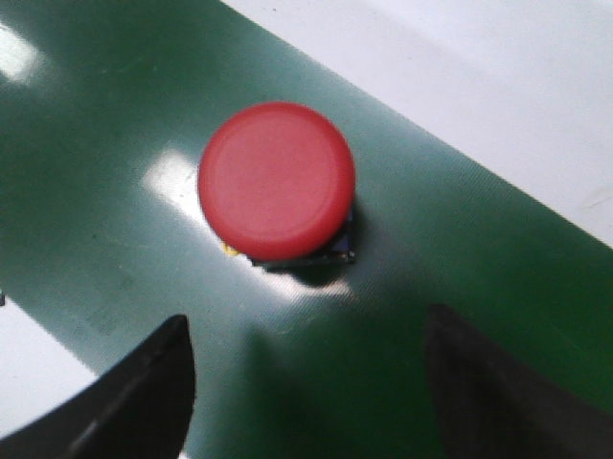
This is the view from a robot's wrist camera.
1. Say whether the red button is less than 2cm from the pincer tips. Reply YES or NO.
NO
